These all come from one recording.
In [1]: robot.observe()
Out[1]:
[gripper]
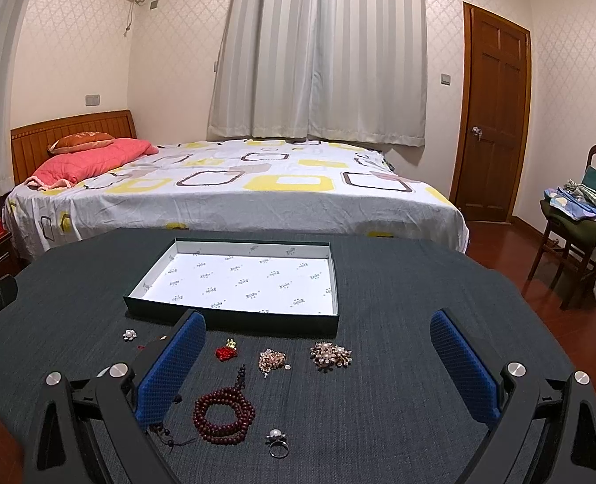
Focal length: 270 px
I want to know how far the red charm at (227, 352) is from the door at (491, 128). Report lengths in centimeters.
251.1 centimeters
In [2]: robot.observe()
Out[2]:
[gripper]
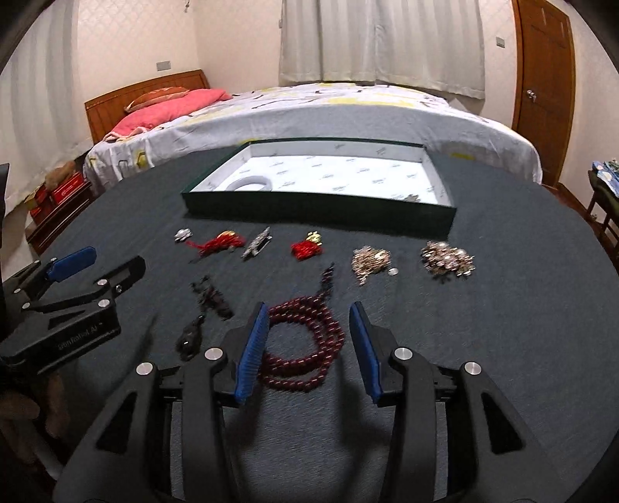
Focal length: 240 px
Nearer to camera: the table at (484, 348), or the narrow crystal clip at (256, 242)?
the table
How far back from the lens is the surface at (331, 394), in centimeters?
12.3 centimeters
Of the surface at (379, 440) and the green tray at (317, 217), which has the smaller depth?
the surface at (379, 440)
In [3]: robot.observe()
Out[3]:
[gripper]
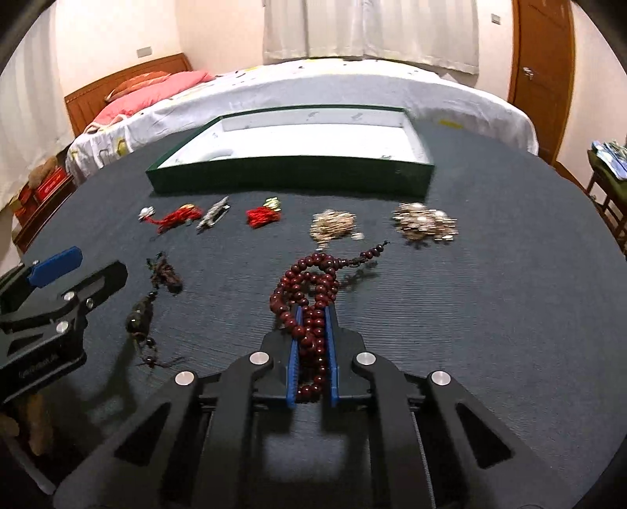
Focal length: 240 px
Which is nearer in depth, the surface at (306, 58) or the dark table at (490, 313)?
the dark table at (490, 313)
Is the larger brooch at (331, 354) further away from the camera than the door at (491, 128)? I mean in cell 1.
no
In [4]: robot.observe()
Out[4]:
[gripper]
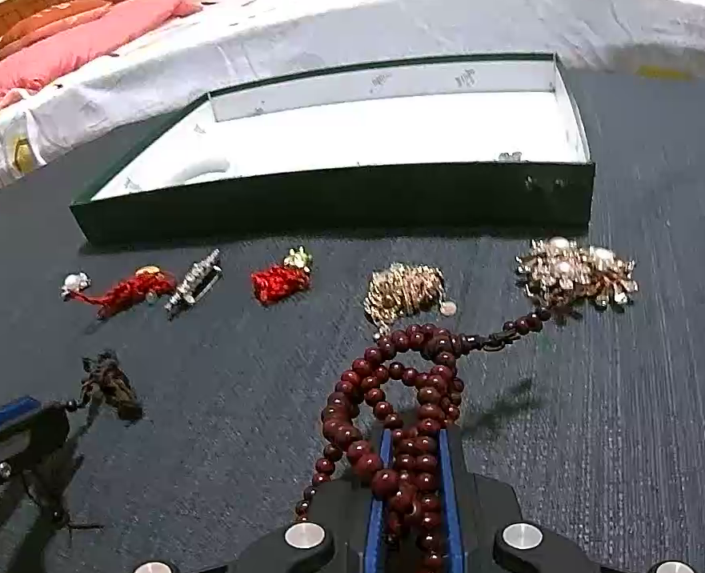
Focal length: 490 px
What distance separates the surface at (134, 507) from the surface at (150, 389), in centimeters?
5.7 centimeters
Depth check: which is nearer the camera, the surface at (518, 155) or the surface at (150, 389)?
the surface at (150, 389)
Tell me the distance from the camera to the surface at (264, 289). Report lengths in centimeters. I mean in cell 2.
19.0 centimeters
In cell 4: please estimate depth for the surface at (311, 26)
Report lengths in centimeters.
58.4 centimeters
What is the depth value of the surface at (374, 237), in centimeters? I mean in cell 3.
17.4 centimeters
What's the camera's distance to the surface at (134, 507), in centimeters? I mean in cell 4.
15.2 centimeters
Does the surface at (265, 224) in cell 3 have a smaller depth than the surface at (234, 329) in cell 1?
yes
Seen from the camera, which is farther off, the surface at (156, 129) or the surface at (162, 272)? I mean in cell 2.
the surface at (156, 129)
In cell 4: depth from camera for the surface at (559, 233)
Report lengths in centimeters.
21.8 centimeters
